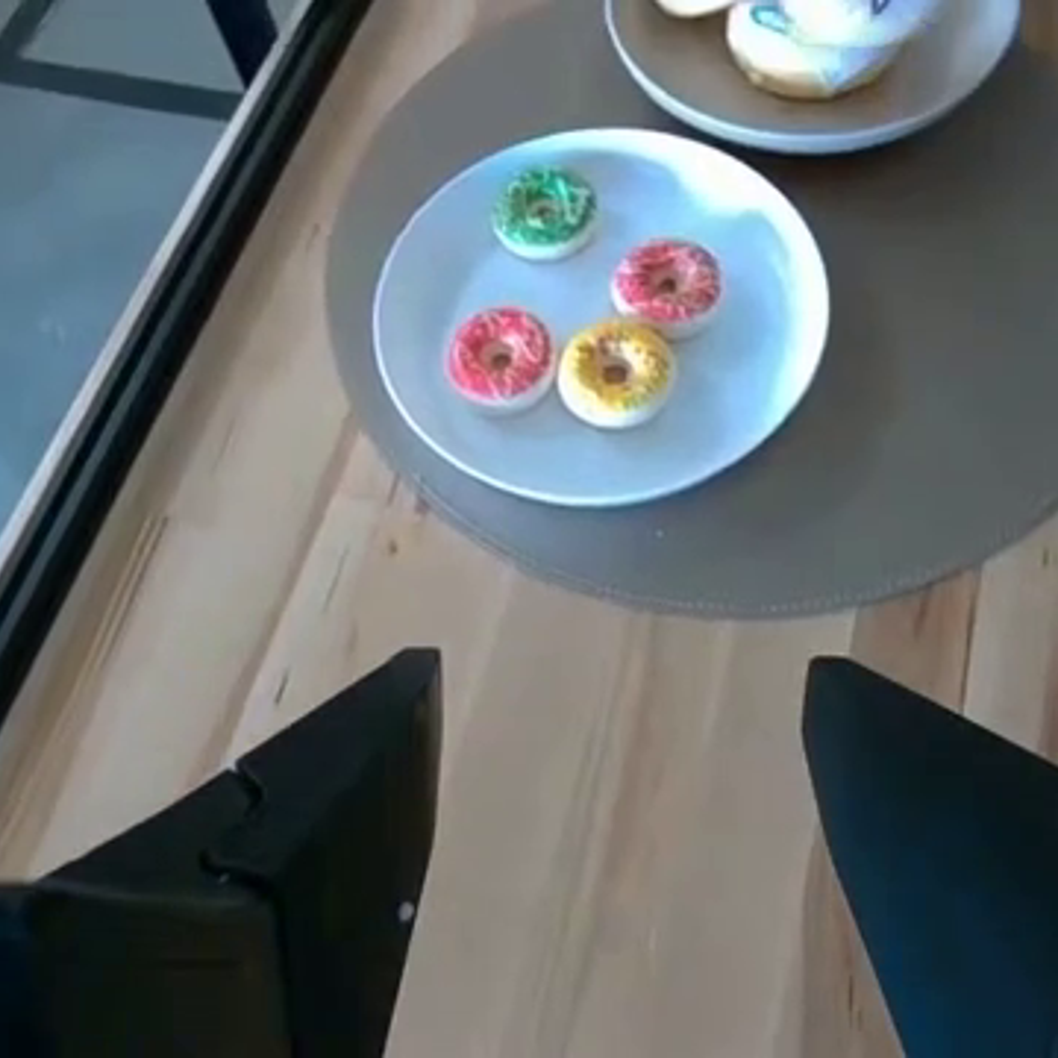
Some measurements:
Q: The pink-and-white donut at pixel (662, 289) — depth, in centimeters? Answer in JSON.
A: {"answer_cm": 43.4}
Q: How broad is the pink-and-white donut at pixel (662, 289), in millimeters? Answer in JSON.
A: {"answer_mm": 47}
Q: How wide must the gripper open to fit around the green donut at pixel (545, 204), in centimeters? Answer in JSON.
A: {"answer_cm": 4.6}
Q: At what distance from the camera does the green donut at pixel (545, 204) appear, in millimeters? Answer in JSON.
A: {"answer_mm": 455}
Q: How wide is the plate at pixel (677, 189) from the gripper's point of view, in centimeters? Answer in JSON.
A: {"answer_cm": 20.2}
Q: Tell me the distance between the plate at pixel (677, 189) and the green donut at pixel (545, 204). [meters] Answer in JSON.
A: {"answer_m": 0.065}
